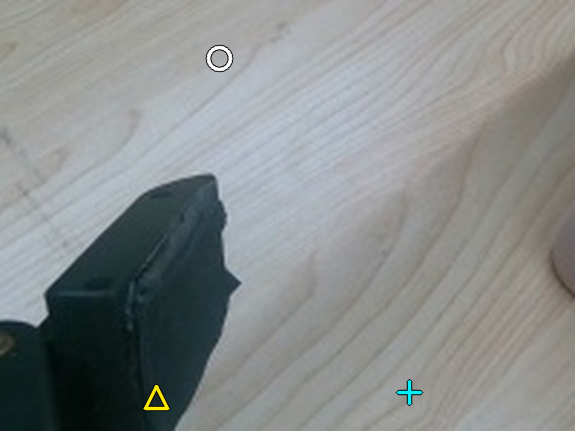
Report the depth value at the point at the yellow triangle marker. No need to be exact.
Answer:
The camera is 8 cm from the point at the yellow triangle marker.
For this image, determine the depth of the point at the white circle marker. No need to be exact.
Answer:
It's about 29 cm away.
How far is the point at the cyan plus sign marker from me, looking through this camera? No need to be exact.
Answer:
23 cm or so.
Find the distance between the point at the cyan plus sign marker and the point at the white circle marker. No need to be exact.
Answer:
It's about 17 cm.
